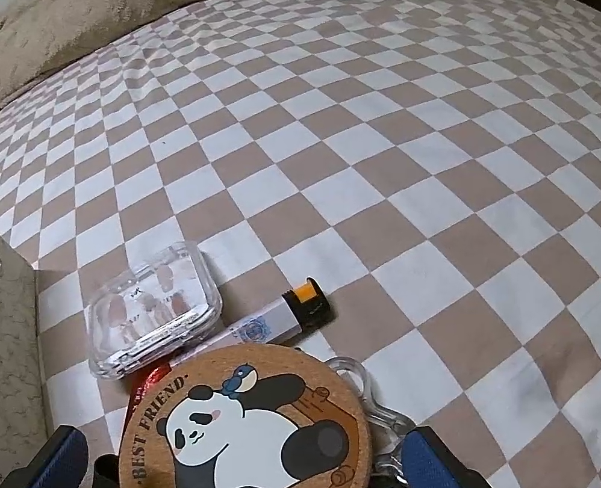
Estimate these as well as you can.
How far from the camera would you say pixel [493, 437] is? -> 12.6 centimetres, roughly.
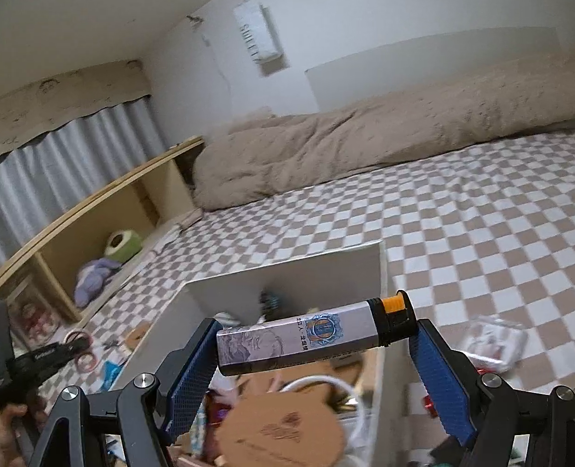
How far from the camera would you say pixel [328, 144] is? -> 93.2 centimetres, roughly.
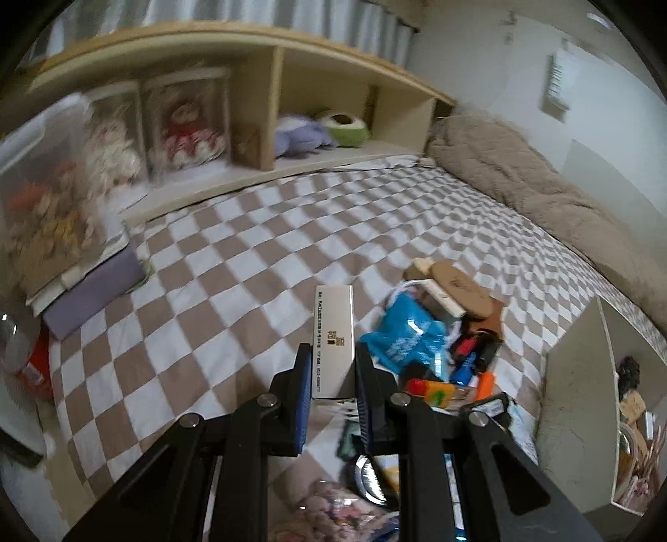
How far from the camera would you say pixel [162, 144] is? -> 33.9 centimetres, roughly.
